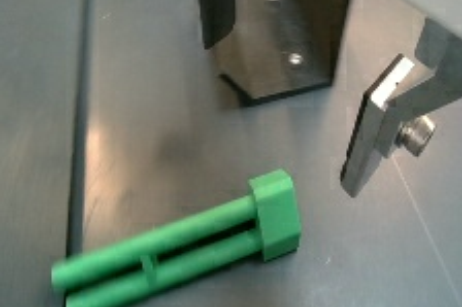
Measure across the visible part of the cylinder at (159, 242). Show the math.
Physical size ≈ 12.3 cm
Edges: (51, 280), (254, 209)
Size in pixels = √((254 − 51)² + (280 − 209)²) = 215 px
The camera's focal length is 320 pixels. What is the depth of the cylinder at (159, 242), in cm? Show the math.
Depth = focal length × physical size ÷ size in pixels = 320 × 12.3 ÷ 215 = 18.3 cm
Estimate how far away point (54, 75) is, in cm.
26.7
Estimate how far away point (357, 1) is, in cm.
35.9
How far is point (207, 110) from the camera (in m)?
0.283
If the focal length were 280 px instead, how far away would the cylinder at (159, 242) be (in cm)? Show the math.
Depth = focal length × physical size ÷ size in pixels = 280 × 12.3 ÷ 215 = 16.0 cm
